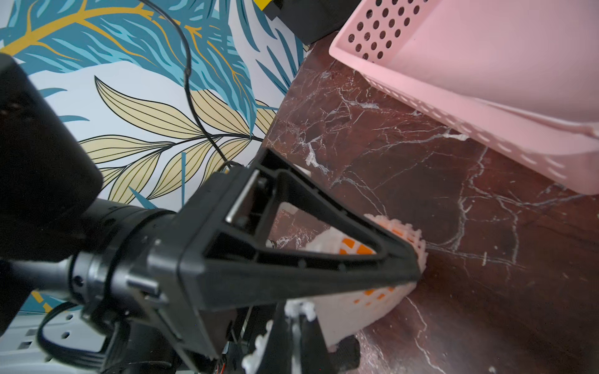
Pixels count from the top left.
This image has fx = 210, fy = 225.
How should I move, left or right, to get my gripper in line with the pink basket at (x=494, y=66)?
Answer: right
